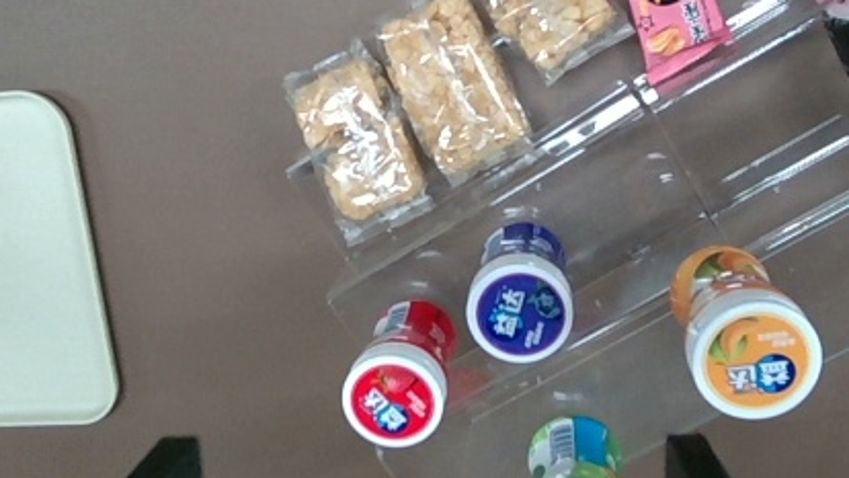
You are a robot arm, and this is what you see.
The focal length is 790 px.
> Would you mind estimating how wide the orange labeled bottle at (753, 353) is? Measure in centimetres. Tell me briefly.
5.1 cm wide.
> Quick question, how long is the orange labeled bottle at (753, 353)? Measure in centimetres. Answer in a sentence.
I make the orange labeled bottle at (753, 353) about 8.7 cm.
